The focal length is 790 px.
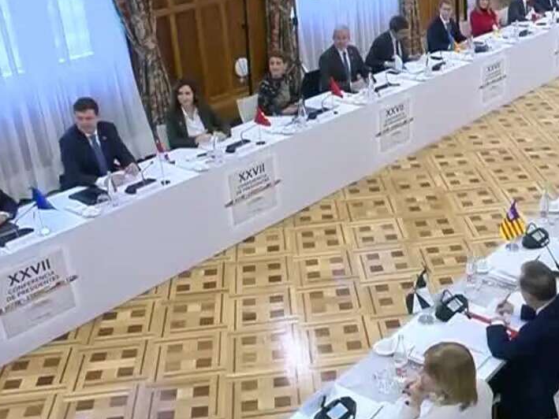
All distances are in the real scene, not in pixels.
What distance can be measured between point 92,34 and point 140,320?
12.2 ft

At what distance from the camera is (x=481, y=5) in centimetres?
1133

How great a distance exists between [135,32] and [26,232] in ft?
12.0

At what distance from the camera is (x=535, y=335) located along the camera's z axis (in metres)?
3.91

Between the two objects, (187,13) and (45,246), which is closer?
(45,246)

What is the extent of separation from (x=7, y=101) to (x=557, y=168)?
5.64 metres

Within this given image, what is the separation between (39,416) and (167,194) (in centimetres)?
196

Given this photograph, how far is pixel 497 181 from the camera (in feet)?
26.8

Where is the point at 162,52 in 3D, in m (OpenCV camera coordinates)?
(-1.27, -1.79, 9.54)

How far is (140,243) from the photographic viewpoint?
6.60 metres

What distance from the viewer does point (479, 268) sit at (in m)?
4.98

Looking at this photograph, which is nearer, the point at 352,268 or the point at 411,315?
the point at 411,315

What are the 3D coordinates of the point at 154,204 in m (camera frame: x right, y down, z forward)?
(-0.94, -0.03, 6.58)

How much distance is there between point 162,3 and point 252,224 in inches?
128

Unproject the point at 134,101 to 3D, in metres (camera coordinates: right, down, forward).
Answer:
(-1.55, -1.20, 9.36)

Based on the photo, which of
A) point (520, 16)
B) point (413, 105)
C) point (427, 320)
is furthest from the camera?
point (520, 16)

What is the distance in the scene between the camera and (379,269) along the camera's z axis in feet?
22.3

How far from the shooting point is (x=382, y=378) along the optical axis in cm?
408

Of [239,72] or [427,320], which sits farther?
[239,72]

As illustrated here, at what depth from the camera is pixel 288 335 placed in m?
6.04

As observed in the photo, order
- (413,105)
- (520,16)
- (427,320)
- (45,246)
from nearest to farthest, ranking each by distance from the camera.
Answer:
(427,320)
(45,246)
(413,105)
(520,16)

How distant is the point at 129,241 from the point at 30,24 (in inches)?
120

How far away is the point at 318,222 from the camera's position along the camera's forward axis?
7.70 m
